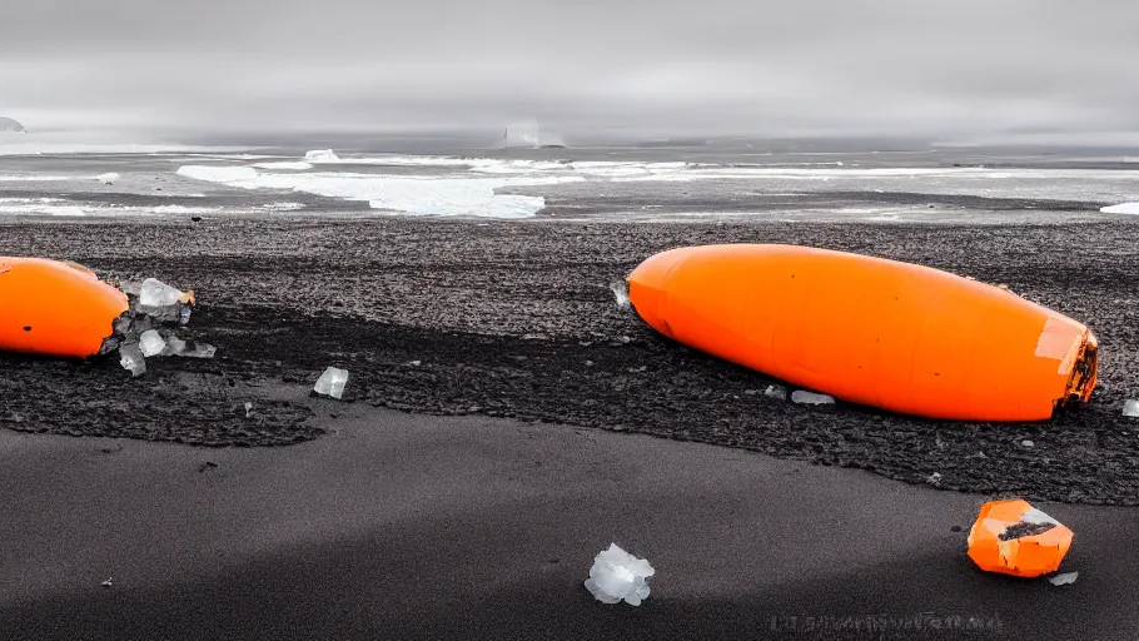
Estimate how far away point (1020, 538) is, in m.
3.033
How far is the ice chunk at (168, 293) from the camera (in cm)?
602.7
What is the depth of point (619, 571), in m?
2.975
